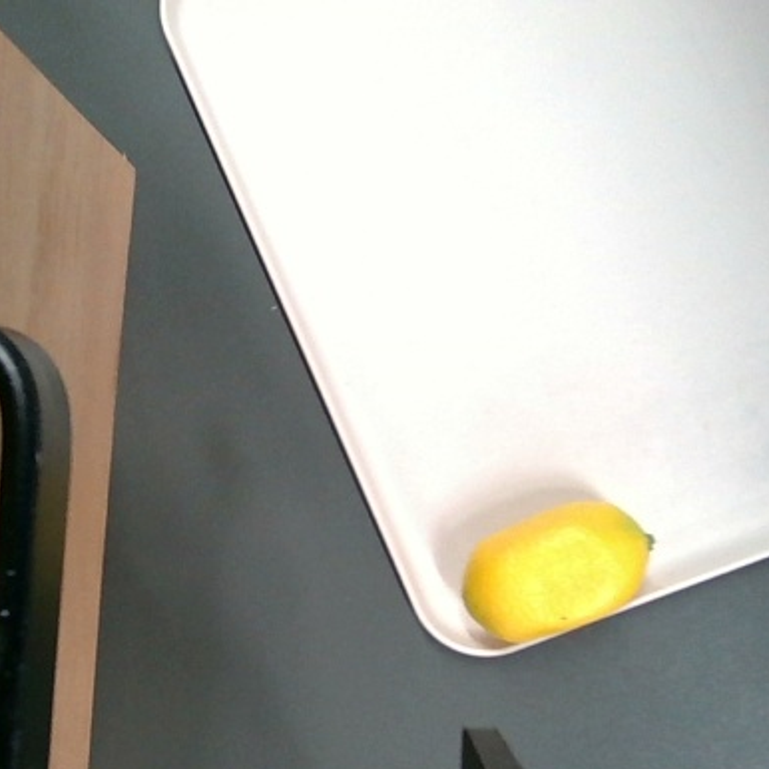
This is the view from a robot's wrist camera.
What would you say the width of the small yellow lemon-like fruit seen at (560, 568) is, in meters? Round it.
0.05 m
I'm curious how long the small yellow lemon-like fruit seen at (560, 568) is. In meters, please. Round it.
0.08 m
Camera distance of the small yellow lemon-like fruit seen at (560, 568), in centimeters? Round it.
33 cm
